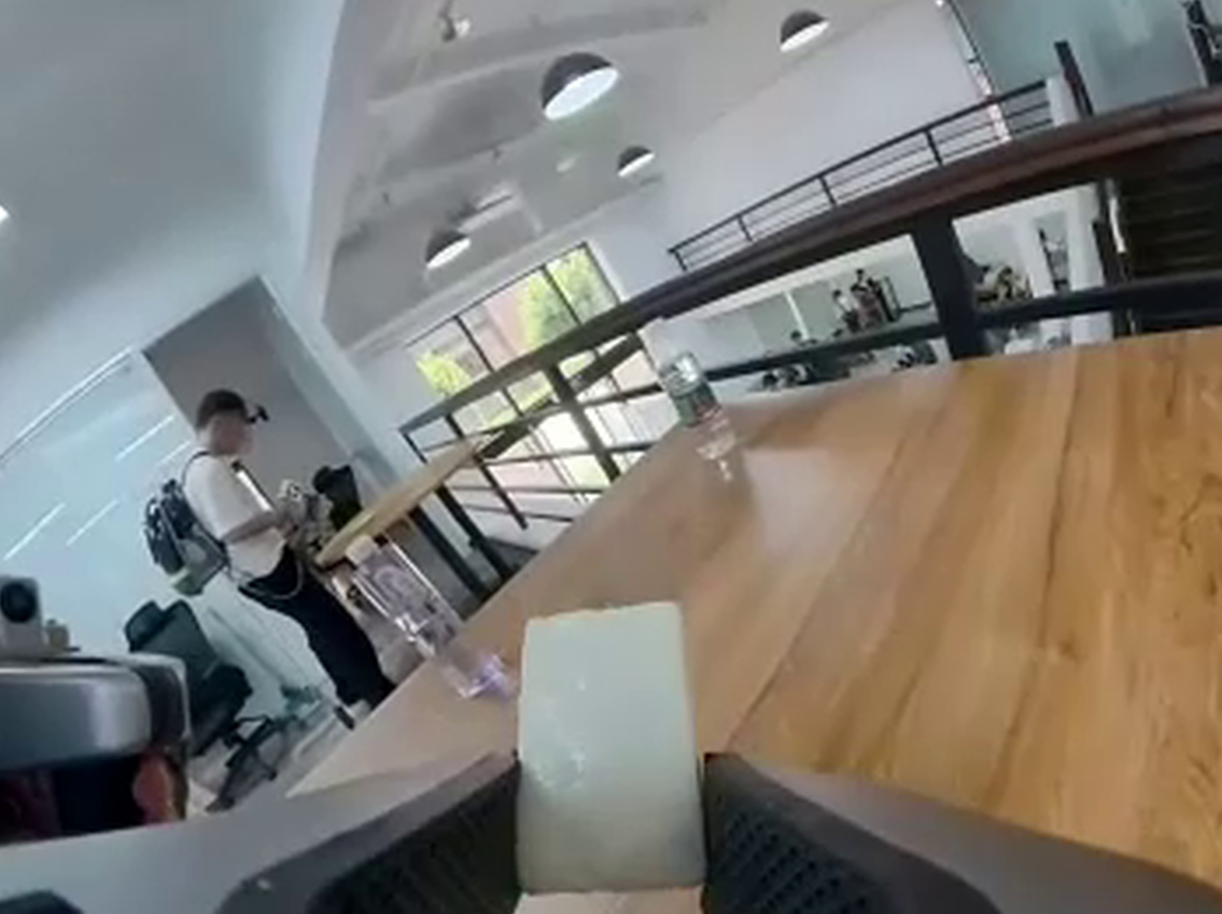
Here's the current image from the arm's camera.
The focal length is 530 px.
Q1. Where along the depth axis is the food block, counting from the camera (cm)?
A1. 10.1cm

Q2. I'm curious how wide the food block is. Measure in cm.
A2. 3.7cm

